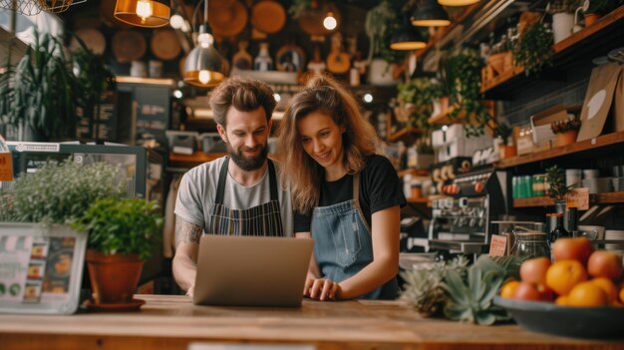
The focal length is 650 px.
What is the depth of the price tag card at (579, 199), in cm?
352.7
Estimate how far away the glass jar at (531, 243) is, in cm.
238.3
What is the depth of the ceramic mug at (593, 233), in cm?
339.8
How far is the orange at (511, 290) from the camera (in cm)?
160.3
